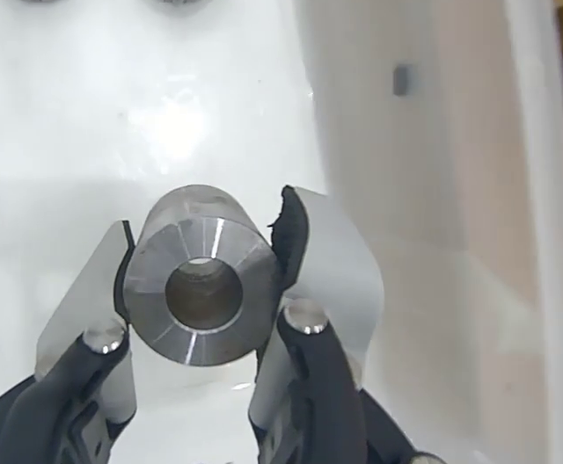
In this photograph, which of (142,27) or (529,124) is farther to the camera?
(142,27)

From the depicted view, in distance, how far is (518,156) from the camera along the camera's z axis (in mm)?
110

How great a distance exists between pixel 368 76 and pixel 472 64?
0.047 metres

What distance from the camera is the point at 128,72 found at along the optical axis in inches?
6.38

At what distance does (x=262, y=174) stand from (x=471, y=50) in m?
0.093

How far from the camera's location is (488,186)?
0.401ft

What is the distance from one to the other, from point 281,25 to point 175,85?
52 mm

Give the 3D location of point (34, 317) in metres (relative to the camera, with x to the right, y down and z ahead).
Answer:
(-0.105, 0.037, 0.163)

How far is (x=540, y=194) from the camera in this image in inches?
4.32

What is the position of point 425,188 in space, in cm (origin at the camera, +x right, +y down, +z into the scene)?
(4.5, -1.4, 14.7)

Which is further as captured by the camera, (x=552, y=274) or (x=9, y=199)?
(x=9, y=199)

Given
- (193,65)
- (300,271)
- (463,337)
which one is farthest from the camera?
(193,65)

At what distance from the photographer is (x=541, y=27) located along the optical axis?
0.101 meters

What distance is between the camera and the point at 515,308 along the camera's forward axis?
0.125m

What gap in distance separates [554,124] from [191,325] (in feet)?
0.313

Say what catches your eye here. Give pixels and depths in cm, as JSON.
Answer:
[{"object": "tub", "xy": [414, 40], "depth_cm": 13.2}]

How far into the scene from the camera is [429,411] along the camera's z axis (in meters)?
0.171

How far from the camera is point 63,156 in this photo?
0.158 meters
